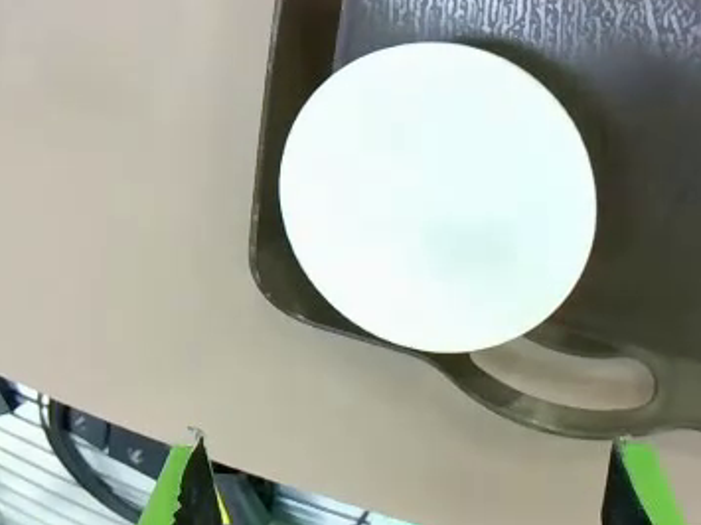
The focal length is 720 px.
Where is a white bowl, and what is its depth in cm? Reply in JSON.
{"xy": [441, 196], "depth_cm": 24.6}
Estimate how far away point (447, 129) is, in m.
0.237
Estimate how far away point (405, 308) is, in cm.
26.5
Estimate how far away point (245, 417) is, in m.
0.380
